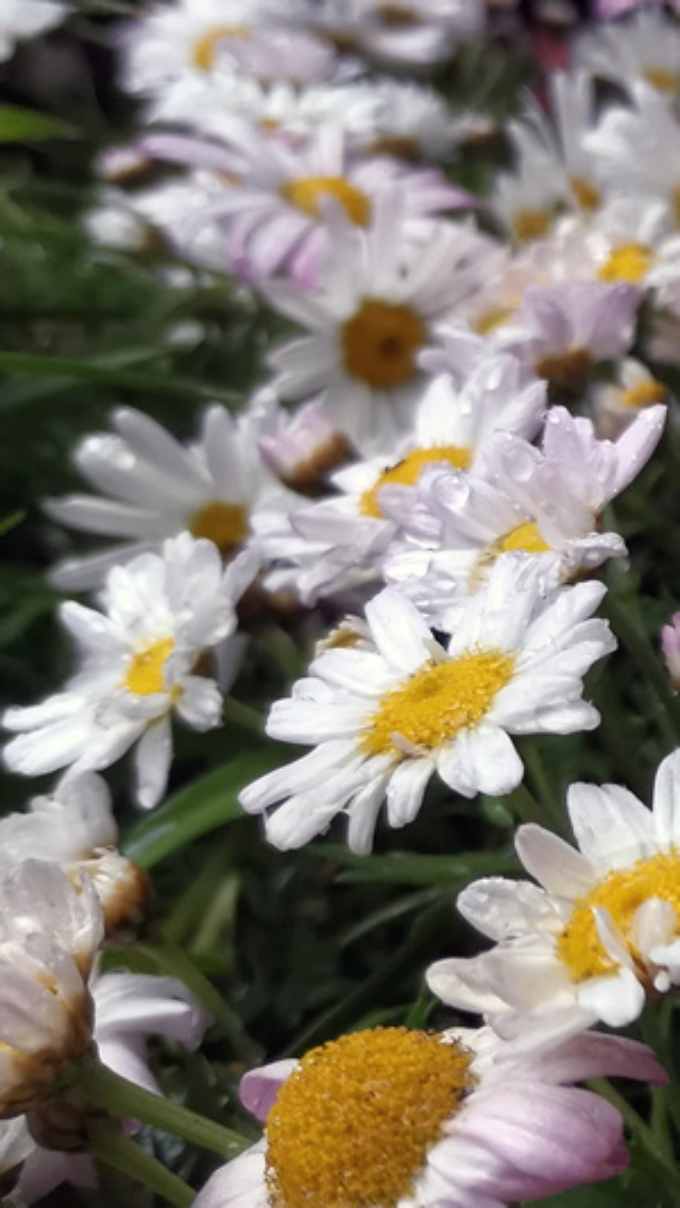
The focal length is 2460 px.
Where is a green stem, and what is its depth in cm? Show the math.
Location: (150, 1109)
Edges: (73, 1073), (241, 1150)
Span in the image = sqrt((241 - 73)**2 + (1150 - 1073)**2) = 185 px
True span ~ 1.4 cm
Depth = focal length * true span / span in the image = 2460 * 1.4 / 185 = 18.6 cm
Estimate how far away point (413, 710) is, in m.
0.20
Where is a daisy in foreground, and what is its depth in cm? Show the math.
Location: (431, 703)
Edges: (250, 812), (604, 590)
Span in the image = sqrt((604 - 250)**2 + (812 - 590)**2) = 418 px
True span ~ 3.3 cm
Depth = focal length * true span / span in the image = 2460 * 3.3 / 418 = 19.4 cm
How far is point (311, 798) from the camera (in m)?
0.19
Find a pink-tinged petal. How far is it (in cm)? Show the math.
Location: (547, 1138)
Edges: (461, 1125), (624, 1152)
Span in the image = sqrt((624 - 461)**2 + (1152 - 1125)**2) = 165 px
True span ~ 1.1 cm
Depth = focal length * true span / span in the image = 2460 * 1.1 / 165 = 16.4 cm
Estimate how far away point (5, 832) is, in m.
0.22
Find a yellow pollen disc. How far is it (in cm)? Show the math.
Location: (438, 703)
Edges: (361, 746), (513, 658)
Span in the image = sqrt((513 - 361)**2 + (746 - 658)**2) = 176 px
True span ~ 1.4 cm
Depth = focal length * true span / span in the image = 2460 * 1.4 / 176 = 19.6 cm
